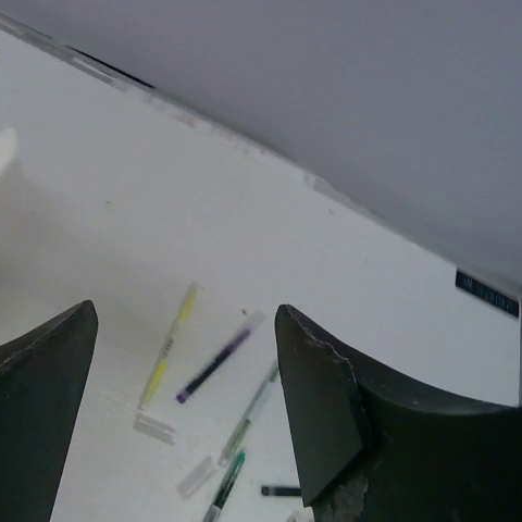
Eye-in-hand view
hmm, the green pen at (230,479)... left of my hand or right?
Right.
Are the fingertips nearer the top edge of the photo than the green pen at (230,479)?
Yes.
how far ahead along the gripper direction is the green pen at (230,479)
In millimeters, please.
23 mm.
